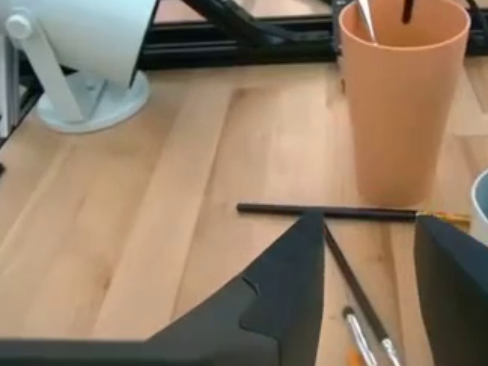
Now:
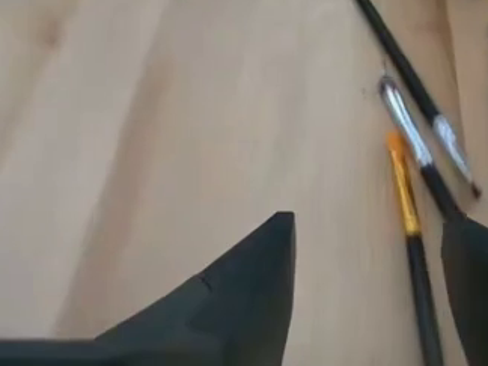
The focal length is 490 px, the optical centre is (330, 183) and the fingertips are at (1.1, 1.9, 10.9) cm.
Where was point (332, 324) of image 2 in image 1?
out of view
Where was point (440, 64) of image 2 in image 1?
[386, 290]
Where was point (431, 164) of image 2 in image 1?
out of view
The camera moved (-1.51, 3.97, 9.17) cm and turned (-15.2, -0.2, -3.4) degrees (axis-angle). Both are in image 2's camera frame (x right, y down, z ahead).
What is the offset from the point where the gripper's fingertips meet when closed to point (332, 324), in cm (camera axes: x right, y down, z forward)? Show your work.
Same point in image 1: out of view, so can't triangulate
Depth by eye ≈ 15.8 cm
Right of the camera = (x - centre x) · depth / focal length = (332 - 330) · 15.8 / 490 = 0.1 cm
Down from the camera = (y - centre y) · depth / focal length = (324 - 183) · 15.8 / 490 = 4.5 cm
Offset = (right, down, depth) - fingertips = (0.1, 4.5, 15.8) - (1.1, 1.9, 10.9) = (-1.0, 2.6, 4.9) cm
If I closed now, would that point be between the fingertips? no
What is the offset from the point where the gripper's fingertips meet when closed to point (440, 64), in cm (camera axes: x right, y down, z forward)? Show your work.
Same point in image 1: (386, 290)
Lens distortion: small
Corrected for the turn = (386, 290) rotated by (15.2, 0.2, 3.4) degrees = (384, 162)
Disparity in y = 162 - 64 = 98 px
Pixels from centre = 162 - 183 = -21 px
Depth = (focal length · move down - pixels from centre · move ahead) / disparity = (490 · 3.97 - (-21) · 9.17) / 98 = (1945.3 - (-192.57)) / 98 = 2137.87 / 98 = 21.8 cm
Right of the camera = (x - centre x) · depth / focal length = (440 - 330) · 21.8 / 490 = 4.9 cm
Down from the camera = (y - centre y) · depth / focal length = (64 - 183) · 21.8 / 490 = -5.3 cm
Offset = (right, down, depth) - fingertips = (4.9, -5.3, 21.8) - (1.1, 1.9, 10.9) = (3.8, -7.2, 10.9) cm
If I closed now, would that point be between the fingertips? no
